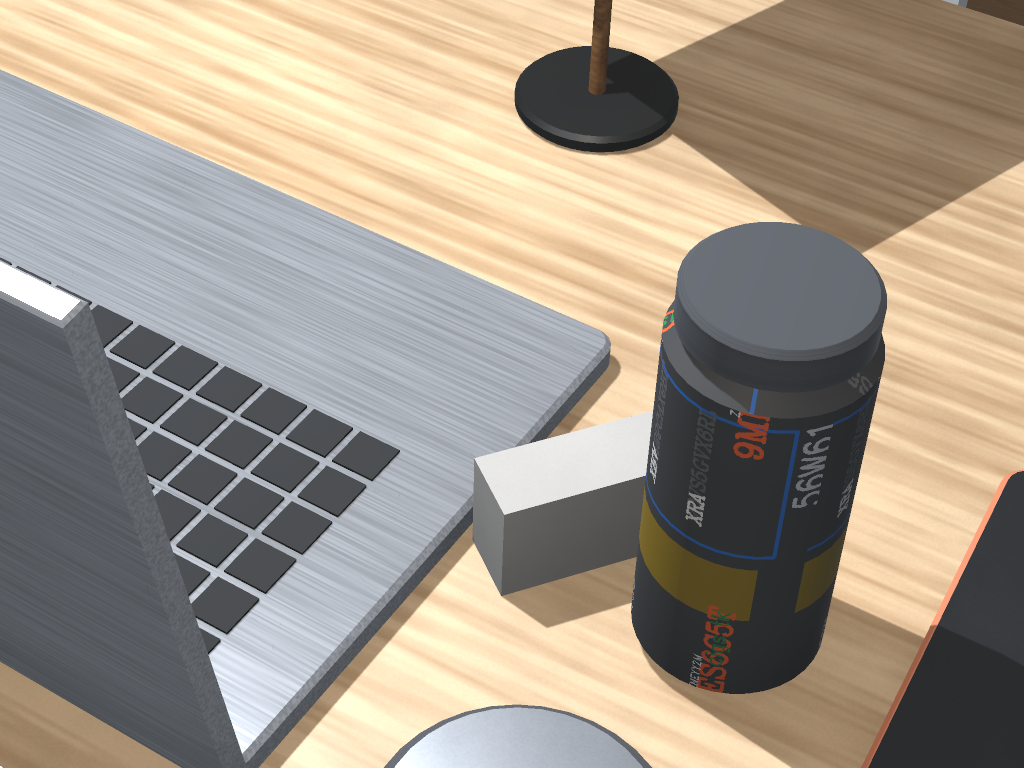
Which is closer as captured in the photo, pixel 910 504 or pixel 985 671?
pixel 985 671

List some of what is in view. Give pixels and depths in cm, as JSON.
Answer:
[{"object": "jar", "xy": [755, 452], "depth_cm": 50.6}]

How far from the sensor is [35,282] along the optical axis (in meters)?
0.396

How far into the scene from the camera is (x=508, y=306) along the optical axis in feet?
2.270

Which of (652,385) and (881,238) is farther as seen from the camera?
(881,238)

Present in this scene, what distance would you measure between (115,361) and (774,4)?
0.360 meters

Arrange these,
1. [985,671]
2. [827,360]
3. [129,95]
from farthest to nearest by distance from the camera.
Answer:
[129,95] > [985,671] > [827,360]

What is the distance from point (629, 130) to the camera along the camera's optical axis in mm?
777

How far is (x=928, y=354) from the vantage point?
2.289 ft

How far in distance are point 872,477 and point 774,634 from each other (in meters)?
0.111

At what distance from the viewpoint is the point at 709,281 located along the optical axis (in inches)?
19.85

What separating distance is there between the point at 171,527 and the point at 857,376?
0.754ft

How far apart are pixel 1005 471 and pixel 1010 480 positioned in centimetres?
1.5

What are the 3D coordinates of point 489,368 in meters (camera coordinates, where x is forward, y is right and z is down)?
(0.668, -0.008, -0.005)

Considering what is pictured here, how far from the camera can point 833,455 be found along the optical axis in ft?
1.682

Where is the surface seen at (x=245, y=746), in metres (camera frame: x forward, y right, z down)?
(0.552, -0.076, 0.104)

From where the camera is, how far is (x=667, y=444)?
52.7 cm

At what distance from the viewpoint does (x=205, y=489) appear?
2.041 ft
